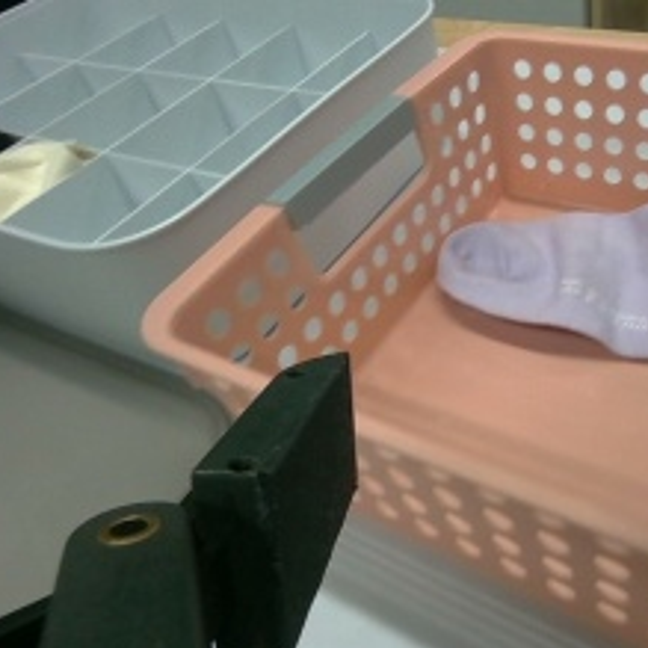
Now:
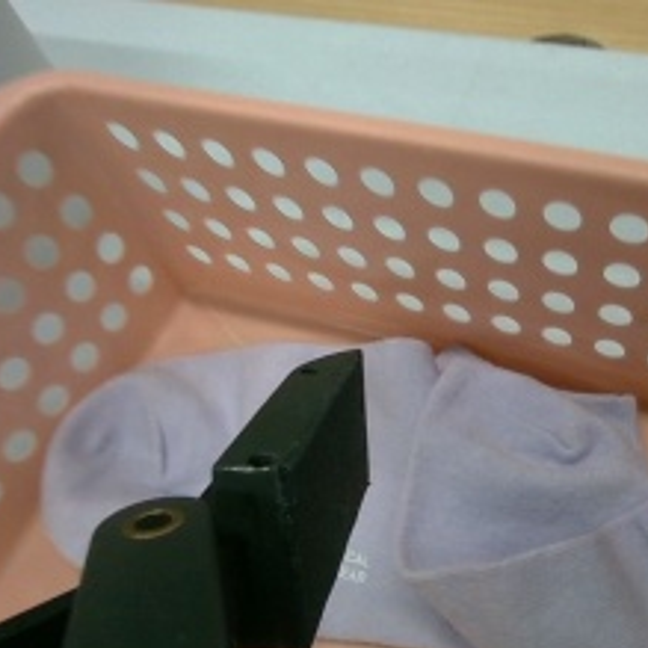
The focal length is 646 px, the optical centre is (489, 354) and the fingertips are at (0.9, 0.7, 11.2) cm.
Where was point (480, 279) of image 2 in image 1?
out of view
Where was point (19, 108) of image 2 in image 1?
[476, 46]
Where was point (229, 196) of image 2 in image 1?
[574, 109]
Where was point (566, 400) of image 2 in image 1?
out of view
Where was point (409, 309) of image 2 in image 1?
out of view
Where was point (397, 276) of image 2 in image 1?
out of view
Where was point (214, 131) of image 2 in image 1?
[588, 60]
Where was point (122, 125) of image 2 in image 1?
[526, 61]
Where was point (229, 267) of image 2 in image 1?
[546, 169]
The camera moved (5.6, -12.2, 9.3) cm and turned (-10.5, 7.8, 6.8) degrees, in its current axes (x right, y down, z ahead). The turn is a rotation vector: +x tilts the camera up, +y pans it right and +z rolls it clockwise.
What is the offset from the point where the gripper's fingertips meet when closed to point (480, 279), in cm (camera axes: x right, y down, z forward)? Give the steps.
In image 1: out of view, so can't triangulate
Depth by eye ≈ 17.0 cm
Right of the camera = (x - centre x) · depth / focal length = (480 - 489) · 17.0 / 646 = -0.2 cm
Down from the camera = (y - centre y) · depth / focal length = (279 - 354) · 17.0 / 646 = -2.0 cm
Offset = (right, down, depth) - fingertips = (-0.2, -2.0, 17.0) - (0.9, 0.7, 11.2) = (-1.1, -2.7, 5.8) cm
Would the fingertips close on that exact spot? no
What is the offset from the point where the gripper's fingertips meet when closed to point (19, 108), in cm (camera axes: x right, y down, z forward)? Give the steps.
In image 1: (476, 46)
Lens distortion: small
With the camera's turn undone = (476, 46) rotated by (10.5, -7.8, -6.8) degrees = (331, -112)
Shift in x = 331 - 19 = 312 px
Pixels from centre = 331 - 489 = -158 px
Depth = (focal length · move right - pixels from centre · move ahead) / shift = (646 · 5.6 - (-158) · 9.3) / 312 = (3617.6 - (-1469.4)) / 312 = 5087 / 312 = 16.3 cm
Right of the camera ≈ -12.0 cm
Down from the camera ≈ -6.3 cm
Offset = (right, down, depth) - fingertips = (-12.0, -6.3, 16.3) - (0.9, 0.7, 11.2) = (-12.9, -7.0, 5.1) cm
Would the fingertips close on that exact spot? no
